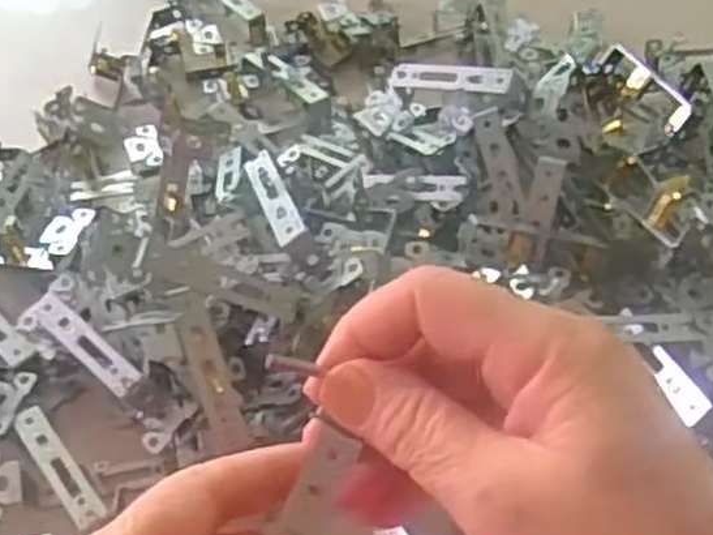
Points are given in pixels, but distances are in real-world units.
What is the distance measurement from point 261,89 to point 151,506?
1.160 ft

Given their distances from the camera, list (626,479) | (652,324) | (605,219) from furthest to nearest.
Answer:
(605,219)
(652,324)
(626,479)

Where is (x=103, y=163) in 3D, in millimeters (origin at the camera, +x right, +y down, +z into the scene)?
(-144, -59, 539)

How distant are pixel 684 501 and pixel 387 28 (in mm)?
448

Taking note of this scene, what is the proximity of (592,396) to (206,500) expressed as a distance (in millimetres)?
117

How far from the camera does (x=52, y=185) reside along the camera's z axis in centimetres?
53.3

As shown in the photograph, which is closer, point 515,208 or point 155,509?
point 155,509

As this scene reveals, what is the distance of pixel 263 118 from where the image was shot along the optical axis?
56.7cm

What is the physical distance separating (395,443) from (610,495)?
0.06 metres

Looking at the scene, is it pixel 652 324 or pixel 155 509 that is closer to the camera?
pixel 155 509

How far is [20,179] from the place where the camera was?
0.51 m

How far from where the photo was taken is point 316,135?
55.3cm

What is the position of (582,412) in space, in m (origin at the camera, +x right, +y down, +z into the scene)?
(0.058, 0.037, 0.238)

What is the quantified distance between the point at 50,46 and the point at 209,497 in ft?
1.49

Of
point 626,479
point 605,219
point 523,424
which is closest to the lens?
point 626,479

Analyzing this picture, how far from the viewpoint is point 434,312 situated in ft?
0.87

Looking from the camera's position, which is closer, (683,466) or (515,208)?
(683,466)

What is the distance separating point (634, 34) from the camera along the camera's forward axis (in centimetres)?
62.3

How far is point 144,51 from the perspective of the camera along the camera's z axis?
614 mm

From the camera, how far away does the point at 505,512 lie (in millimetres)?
233

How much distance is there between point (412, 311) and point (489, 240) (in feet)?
0.67

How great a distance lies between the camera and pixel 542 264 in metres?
0.46

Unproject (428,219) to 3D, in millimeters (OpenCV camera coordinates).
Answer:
(35, -23, 460)
